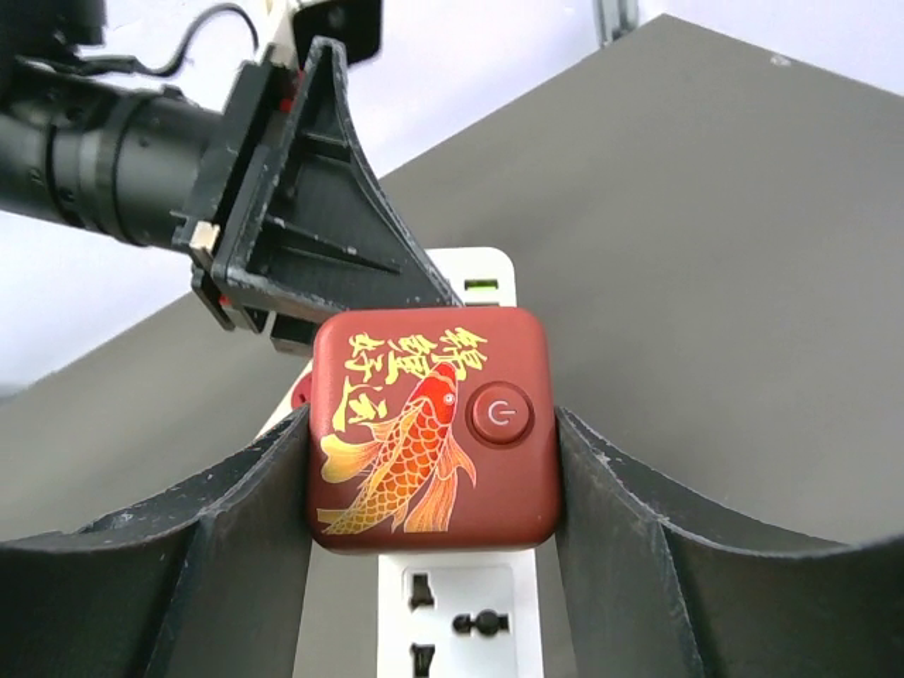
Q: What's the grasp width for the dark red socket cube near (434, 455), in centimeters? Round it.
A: about 5 centimeters
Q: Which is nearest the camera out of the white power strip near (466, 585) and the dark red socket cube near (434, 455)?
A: the dark red socket cube
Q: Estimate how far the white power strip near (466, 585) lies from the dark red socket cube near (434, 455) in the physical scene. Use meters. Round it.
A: about 0.09 meters
